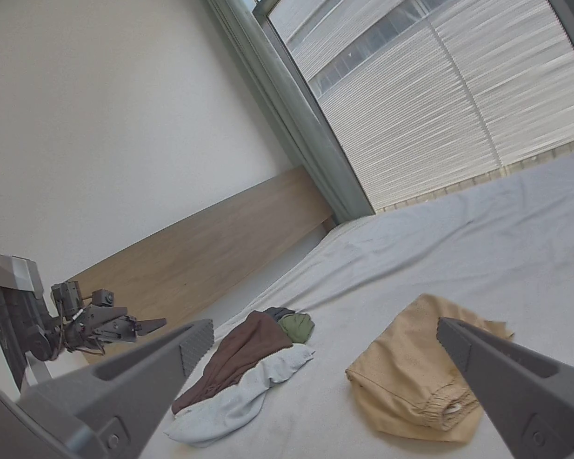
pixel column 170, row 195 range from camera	1.13 meters
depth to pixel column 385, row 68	1.02 meters
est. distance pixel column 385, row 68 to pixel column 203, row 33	1.32 meters
